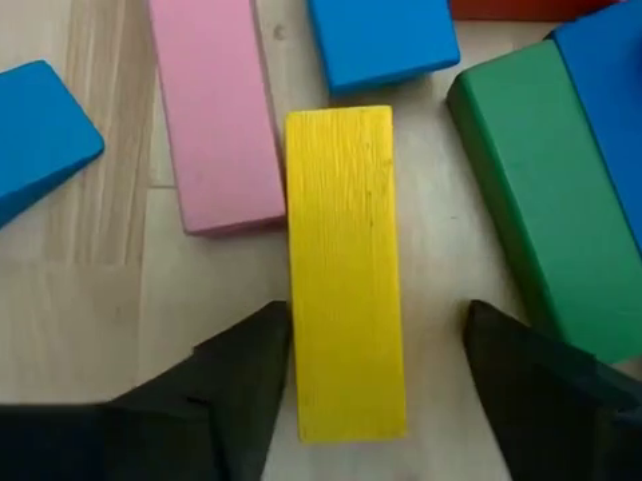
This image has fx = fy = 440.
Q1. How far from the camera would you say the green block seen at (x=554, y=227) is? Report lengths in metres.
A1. 0.100 metres.

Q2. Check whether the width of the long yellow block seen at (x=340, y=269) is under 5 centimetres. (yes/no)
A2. Yes.

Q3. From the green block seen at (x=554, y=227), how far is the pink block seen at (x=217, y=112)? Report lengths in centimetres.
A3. 8.3 centimetres.

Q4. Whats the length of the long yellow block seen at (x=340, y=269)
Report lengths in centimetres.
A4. 7.5 centimetres.

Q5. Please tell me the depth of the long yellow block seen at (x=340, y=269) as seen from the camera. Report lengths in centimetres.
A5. 10.0 centimetres.

